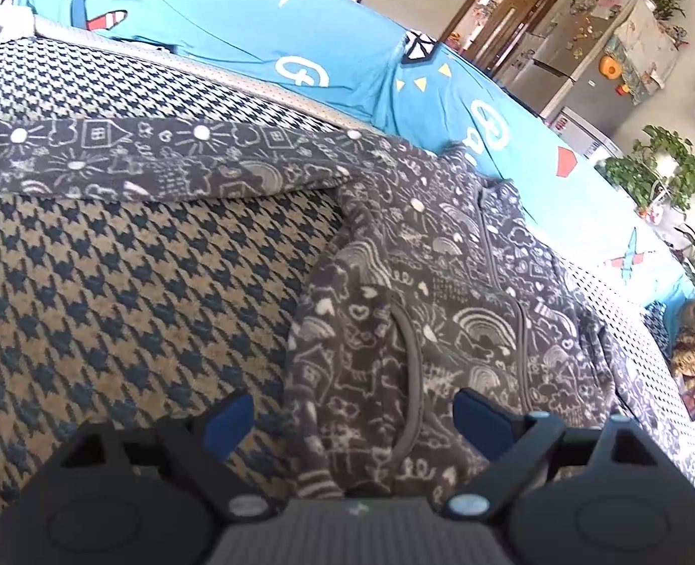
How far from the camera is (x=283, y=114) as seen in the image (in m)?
0.438

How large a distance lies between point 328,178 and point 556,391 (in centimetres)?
29.8

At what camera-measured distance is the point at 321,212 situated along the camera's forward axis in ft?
1.111

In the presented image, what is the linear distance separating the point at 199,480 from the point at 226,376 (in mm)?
137

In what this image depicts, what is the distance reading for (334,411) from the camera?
0.640 ft

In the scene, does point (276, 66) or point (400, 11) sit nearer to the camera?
point (276, 66)

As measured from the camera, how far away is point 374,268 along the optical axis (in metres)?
0.279

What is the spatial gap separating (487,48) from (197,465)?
5123mm

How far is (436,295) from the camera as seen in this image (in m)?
0.322

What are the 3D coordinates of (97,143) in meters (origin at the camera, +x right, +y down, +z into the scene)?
(-0.215, -0.123, 0.254)

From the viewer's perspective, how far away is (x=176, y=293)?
0.214 meters

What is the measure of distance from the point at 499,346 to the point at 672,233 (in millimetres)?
1993

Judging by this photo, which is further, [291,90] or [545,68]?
[545,68]

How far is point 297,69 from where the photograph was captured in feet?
1.528

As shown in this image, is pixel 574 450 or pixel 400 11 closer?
pixel 574 450

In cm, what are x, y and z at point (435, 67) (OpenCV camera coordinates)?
(12.8, -32.4, 48.4)

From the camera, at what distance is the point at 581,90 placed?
1865 mm
